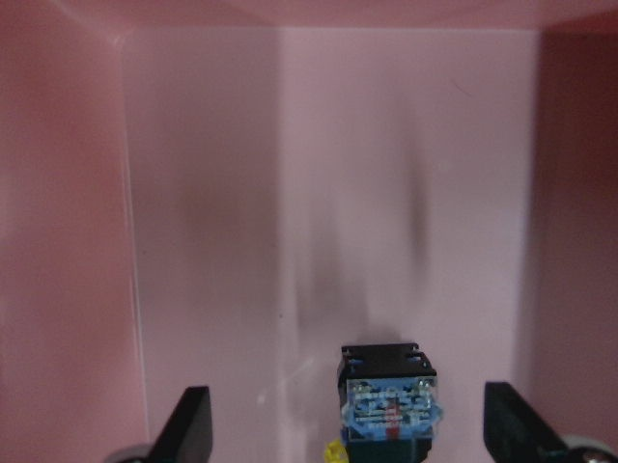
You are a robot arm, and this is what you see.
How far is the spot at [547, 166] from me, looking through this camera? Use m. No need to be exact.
0.17 meters
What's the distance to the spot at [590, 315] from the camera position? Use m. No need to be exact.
0.18 meters
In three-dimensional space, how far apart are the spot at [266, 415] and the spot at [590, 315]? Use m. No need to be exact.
0.14 meters
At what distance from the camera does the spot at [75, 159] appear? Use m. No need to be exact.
0.14 meters
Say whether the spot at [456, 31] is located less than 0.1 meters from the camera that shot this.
nope
